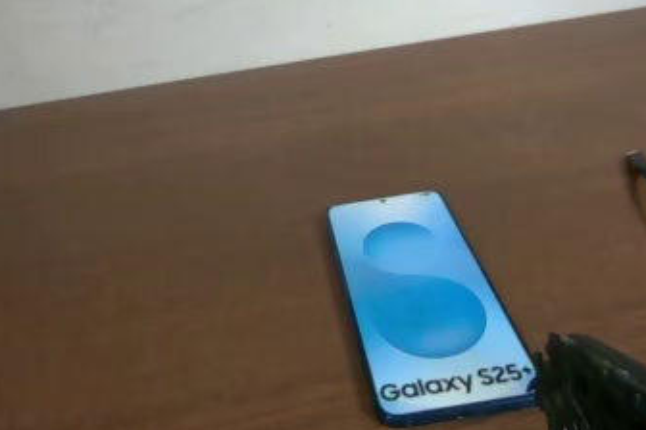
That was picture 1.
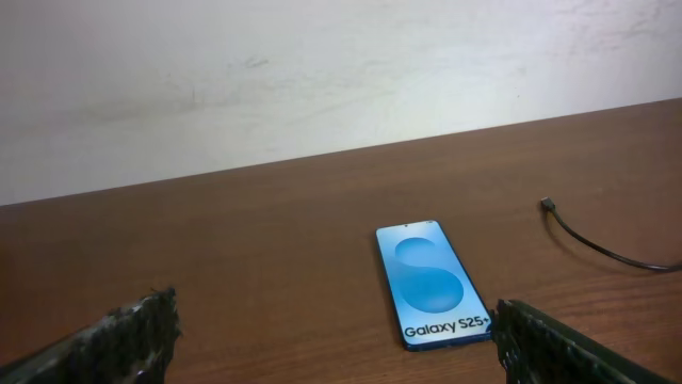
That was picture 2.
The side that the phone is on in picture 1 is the right.
